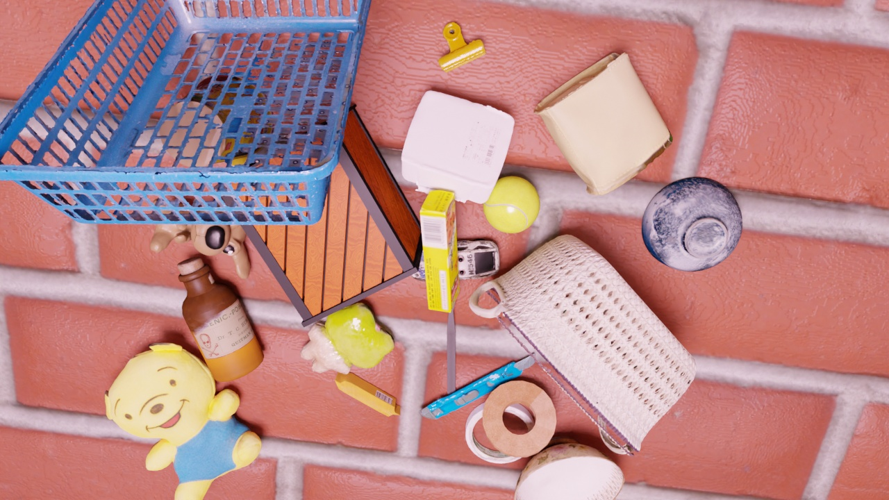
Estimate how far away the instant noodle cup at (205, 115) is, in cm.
69.2
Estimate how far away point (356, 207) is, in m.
0.635
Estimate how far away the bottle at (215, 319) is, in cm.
79.7
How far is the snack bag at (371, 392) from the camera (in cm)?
85.1
